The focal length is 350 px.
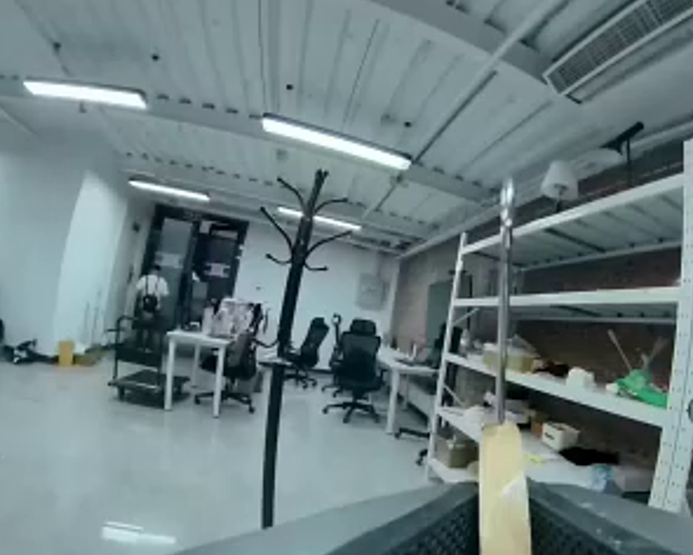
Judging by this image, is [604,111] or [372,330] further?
[372,330]

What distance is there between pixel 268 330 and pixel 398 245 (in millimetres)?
3153

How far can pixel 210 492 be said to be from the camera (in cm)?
217.8

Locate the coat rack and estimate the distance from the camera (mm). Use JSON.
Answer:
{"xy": [273, 403], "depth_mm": 1417}

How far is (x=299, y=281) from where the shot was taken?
145.7 centimetres

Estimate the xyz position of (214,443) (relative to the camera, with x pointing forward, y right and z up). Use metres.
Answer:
(2.999, -1.194, -1.357)

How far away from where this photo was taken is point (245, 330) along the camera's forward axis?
13.771 ft

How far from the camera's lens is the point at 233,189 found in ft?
18.359

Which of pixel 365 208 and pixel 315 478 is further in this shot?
pixel 365 208

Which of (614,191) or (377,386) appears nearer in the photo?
(614,191)

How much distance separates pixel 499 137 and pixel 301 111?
178.9cm

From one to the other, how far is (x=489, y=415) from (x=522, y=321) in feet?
3.167

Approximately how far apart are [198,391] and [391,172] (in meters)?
3.376

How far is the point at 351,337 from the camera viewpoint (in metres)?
4.563

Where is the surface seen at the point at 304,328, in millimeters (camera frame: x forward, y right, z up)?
(6898, -803, -929)

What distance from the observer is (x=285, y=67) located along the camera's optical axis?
8.821 feet

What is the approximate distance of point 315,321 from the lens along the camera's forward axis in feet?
19.980

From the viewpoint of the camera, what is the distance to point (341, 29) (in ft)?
7.010
